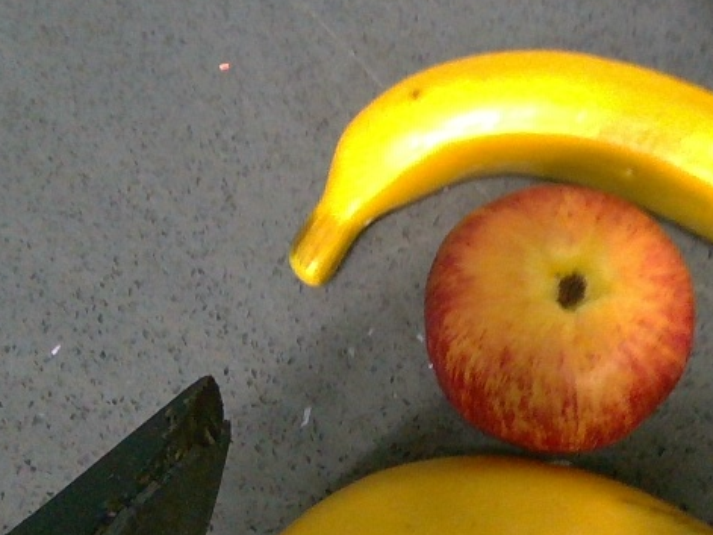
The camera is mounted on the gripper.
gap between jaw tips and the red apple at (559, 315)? 4.4 centimeters
